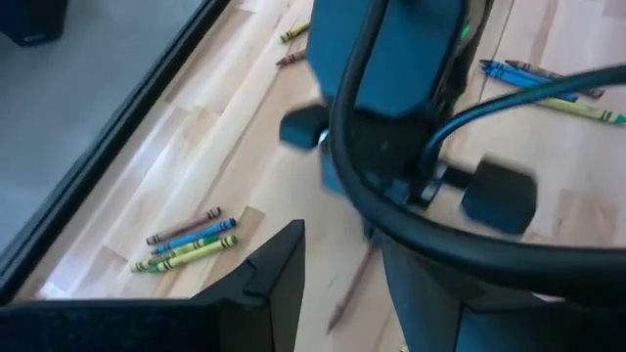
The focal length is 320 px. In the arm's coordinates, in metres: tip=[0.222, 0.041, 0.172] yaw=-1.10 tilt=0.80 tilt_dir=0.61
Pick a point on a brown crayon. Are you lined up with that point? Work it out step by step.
Brown crayon: pixel (524, 66)
Spot straight below the gripper: (358, 291)
Error right in the image ≈ 0.183 m
Error up in the image ≈ 0.214 m
Image right, in the arm's axes = (cos(yaw), sin(yaw)) = (cos(-1.10), sin(-1.10)) = (0.454, -0.891)
Image up, in the arm's axes = (-sin(yaw), cos(yaw)) = (0.891, 0.454)
Move = error right · image right + error up · image up = 0.183 · (0.454, -0.891) + 0.214 · (0.891, 0.454) = (0.274, -0.066) m
New position = tip + move = (0.222, 0.041) + (0.274, -0.066) = (0.496, -0.025) m
Distance to move = √(0.274² + (-0.066)²) = 0.282 m
Lined up (within 0.02 m)? 0.282 ≥ 0.02, so no
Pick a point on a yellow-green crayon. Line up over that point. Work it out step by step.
Yellow-green crayon: pixel (227, 242)
Spot straight below the gripper: (358, 291)
Error right in the image ≈ -0.124 m
Error up in the image ≈ 0.047 m
Image right, in the arm's axes = (cos(yaw), sin(yaw)) = (cos(-1.10), sin(-1.10)) = (0.454, -0.891)
Image up, in the arm's axes = (-sin(yaw), cos(yaw)) = (0.891, 0.454)
Move = error right · image right + error up · image up = -0.124 · (0.454, -0.891) + 0.047 · (0.891, 0.454) = (-0.014, 0.132) m
New position = tip + move = (0.222, 0.041) + (-0.014, 0.132) = (0.208, 0.173) m
Distance to move = √((-0.014)² + 0.132²) = 0.133 m
Lined up already (within 0.02 m)? 0.133 ≥ 0.02, so no
